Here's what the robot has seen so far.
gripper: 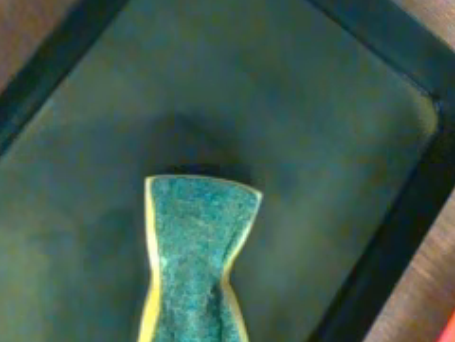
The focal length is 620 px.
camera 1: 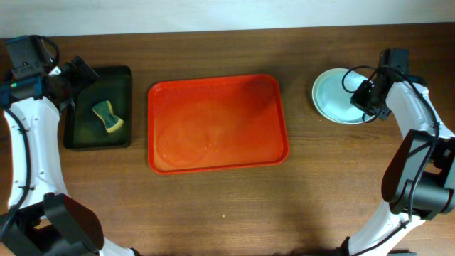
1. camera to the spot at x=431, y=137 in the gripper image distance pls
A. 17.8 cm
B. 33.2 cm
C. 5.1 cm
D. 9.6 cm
B. 33.2 cm
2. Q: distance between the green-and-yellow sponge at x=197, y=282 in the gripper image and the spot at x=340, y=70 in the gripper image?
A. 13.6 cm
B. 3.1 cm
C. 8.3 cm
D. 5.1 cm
A. 13.6 cm
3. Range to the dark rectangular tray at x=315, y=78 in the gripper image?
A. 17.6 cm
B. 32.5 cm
B. 32.5 cm
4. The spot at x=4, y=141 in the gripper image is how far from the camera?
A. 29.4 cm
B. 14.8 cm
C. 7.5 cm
A. 29.4 cm
